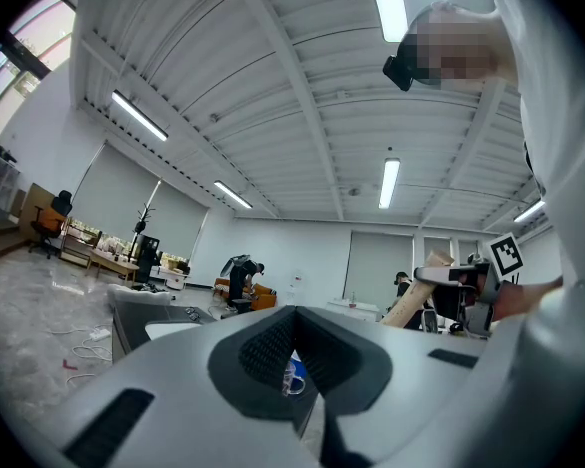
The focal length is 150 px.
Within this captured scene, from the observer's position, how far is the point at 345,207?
3499 millimetres

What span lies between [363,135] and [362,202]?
1708 millimetres

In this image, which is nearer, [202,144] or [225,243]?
[202,144]

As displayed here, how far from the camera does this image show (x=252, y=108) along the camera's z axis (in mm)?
1600

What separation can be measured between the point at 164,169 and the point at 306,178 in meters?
3.66

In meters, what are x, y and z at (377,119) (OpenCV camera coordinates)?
(0.988, -1.344, 1.381)

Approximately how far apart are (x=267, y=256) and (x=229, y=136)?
10.564 ft

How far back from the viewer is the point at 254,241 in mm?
4761

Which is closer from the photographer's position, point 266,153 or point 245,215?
point 266,153

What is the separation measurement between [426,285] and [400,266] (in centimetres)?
380.8

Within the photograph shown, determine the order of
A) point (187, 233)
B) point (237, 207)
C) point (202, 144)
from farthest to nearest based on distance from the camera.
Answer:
point (237, 207) > point (187, 233) > point (202, 144)

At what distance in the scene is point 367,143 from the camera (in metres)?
1.75

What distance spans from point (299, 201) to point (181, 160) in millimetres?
3066

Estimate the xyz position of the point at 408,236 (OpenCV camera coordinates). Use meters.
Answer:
(2.922, 0.059, 3.264)

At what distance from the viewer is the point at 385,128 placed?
57.14 inches

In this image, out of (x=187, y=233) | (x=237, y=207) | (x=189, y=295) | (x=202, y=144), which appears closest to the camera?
(x=202, y=144)

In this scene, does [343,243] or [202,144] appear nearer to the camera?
[202,144]

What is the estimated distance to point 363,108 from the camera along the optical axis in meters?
1.31

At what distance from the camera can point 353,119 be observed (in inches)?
58.44

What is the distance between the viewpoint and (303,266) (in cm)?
392.1

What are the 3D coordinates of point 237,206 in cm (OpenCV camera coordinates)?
(-189.0, -94.9, 499.8)

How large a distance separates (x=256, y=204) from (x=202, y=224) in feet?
6.22

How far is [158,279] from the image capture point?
3.09 meters
